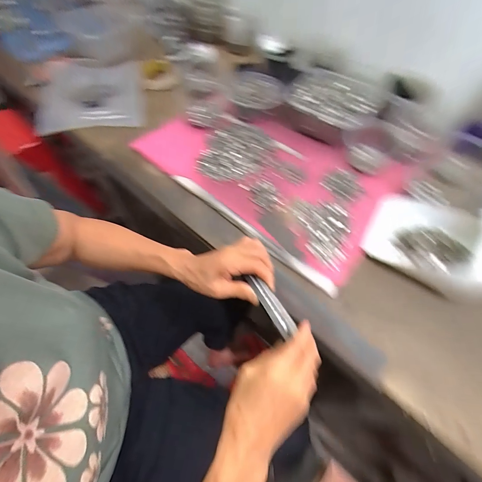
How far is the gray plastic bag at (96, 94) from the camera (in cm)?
69.7
